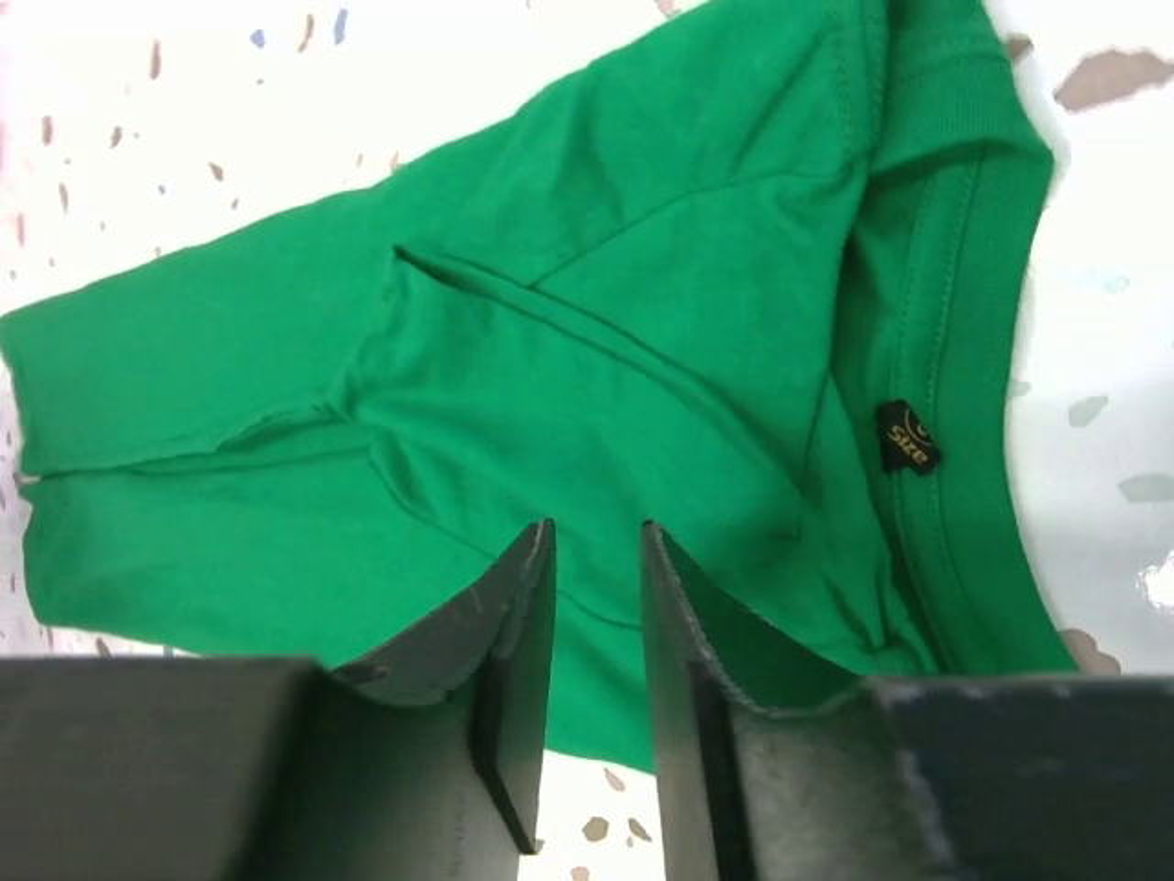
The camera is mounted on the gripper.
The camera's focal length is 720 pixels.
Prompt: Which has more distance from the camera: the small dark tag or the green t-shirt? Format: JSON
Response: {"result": "green t-shirt"}

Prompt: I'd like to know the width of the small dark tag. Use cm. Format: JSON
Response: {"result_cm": 1.1}

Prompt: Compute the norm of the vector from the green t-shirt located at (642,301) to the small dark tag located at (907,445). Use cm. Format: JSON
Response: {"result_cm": 8.0}

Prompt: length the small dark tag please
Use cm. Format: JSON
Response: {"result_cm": 1.7}

